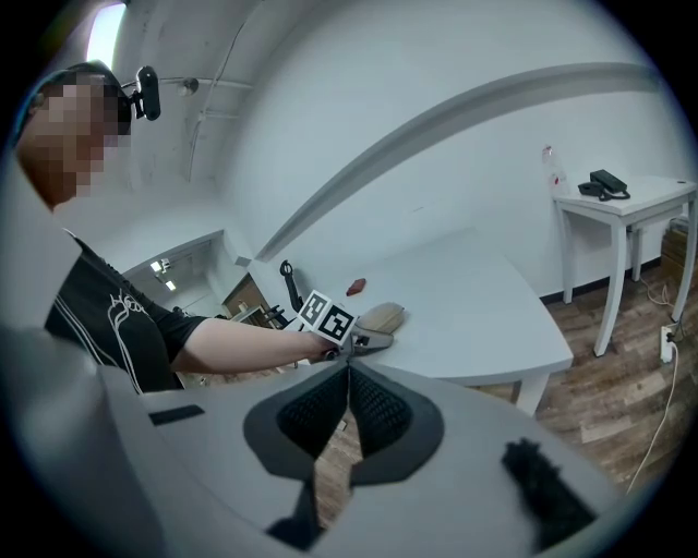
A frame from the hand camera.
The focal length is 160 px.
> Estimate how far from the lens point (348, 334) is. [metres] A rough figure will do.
0.30 metres
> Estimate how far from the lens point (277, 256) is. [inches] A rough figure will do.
84 inches
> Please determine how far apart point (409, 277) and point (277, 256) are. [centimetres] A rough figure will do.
194 centimetres
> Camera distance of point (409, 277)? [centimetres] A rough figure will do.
67 centimetres
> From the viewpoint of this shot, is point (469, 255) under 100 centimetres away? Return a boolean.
true
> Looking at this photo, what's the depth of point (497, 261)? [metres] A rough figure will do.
0.41 metres
